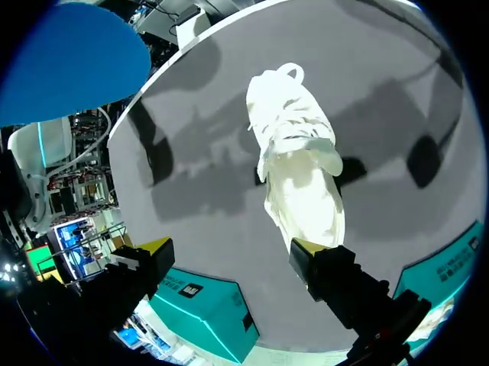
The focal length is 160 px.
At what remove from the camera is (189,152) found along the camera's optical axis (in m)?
0.345

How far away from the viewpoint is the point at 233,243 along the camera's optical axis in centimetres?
33.2

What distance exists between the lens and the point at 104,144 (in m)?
1.863

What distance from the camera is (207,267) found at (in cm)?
38.8

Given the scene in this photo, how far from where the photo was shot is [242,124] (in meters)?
0.276

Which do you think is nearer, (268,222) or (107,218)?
(268,222)

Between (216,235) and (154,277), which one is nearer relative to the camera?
(154,277)

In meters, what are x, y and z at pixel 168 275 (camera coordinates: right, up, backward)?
(-0.231, -0.307, -0.433)

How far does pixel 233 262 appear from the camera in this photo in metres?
0.343

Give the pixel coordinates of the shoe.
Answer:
[298, 167]

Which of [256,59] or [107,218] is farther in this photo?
[107,218]

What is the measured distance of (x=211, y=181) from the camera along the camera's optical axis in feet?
1.080

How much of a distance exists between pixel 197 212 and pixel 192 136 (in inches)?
6.85

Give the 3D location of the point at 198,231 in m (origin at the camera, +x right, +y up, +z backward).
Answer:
(-0.099, -0.119, -0.375)

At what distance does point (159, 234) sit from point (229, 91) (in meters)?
0.468

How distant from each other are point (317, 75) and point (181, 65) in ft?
1.078

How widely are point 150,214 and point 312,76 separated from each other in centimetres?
57.1

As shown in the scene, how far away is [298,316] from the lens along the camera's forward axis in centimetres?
28.4
